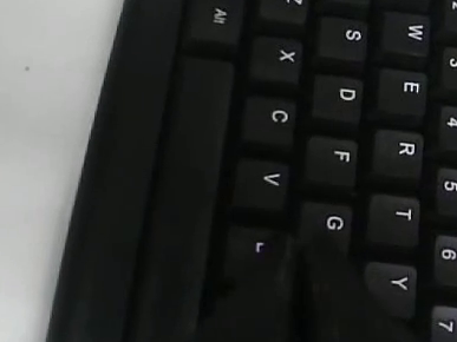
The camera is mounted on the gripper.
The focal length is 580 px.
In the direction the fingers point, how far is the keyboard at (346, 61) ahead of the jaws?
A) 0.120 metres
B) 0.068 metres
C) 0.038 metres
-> B
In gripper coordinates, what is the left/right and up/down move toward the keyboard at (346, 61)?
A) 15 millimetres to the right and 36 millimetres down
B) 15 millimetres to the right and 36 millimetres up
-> B
